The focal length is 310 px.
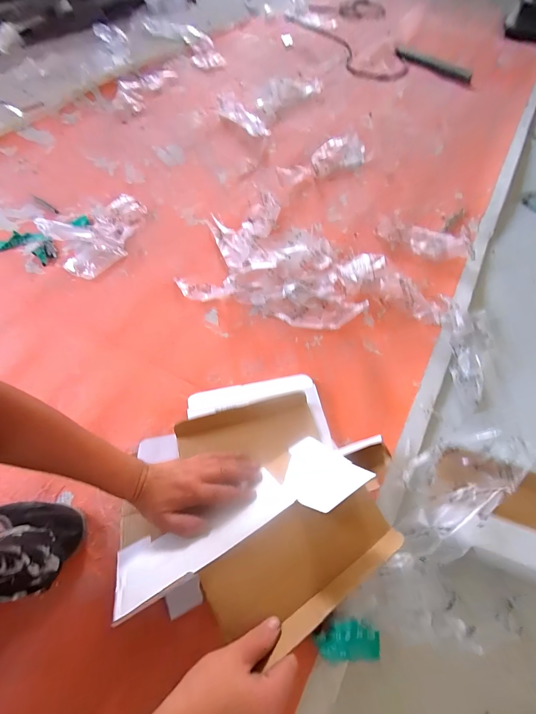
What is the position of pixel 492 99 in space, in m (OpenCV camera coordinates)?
(0.903, -1.035, 1.250)

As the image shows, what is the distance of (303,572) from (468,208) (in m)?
0.949

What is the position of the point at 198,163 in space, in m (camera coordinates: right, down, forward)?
(-0.211, -0.584, 0.936)

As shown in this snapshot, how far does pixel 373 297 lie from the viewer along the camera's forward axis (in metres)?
0.629

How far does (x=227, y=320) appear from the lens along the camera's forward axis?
618mm

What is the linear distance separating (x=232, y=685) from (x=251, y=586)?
0.084 m

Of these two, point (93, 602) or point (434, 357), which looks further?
point (434, 357)

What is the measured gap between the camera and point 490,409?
1.827 ft

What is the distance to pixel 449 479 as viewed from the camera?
19.16 inches

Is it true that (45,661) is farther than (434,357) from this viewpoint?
No

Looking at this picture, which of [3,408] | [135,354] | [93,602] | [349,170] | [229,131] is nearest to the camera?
[3,408]

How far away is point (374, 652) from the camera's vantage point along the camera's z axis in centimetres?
39.0

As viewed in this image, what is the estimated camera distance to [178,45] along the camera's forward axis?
1337 millimetres

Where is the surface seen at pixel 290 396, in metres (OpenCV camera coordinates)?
(0.036, 0.064, 0.502)

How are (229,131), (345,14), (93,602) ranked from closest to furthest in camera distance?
(93,602) → (229,131) → (345,14)

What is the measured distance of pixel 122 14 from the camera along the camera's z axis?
4.991 feet

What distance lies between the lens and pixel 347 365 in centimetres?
58.1

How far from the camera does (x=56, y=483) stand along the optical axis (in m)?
0.461

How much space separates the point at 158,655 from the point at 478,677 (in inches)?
16.18

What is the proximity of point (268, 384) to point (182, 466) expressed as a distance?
19.5cm

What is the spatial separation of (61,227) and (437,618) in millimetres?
935

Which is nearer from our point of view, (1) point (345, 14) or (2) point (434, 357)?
(2) point (434, 357)

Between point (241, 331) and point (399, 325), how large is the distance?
31.5 cm
